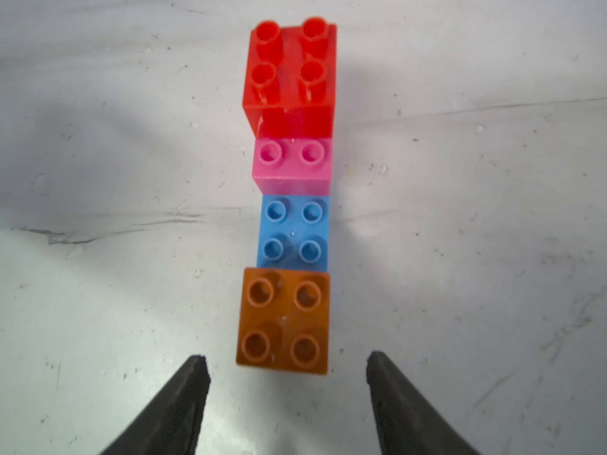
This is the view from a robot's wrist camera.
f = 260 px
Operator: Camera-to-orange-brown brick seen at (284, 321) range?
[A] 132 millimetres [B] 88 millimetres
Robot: [B] 88 millimetres
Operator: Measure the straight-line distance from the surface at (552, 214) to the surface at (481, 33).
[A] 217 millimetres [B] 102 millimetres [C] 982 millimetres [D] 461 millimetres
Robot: [B] 102 millimetres
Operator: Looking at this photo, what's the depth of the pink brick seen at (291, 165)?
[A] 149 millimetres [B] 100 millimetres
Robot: [B] 100 millimetres
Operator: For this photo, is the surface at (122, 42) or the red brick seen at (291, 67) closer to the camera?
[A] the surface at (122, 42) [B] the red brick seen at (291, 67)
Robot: [B] the red brick seen at (291, 67)
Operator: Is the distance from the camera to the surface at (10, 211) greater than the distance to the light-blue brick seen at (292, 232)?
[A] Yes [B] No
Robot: [A] Yes
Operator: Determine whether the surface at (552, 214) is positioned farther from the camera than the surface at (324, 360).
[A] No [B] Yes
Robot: [B] Yes
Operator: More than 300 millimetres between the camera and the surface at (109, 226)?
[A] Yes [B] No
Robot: [B] No
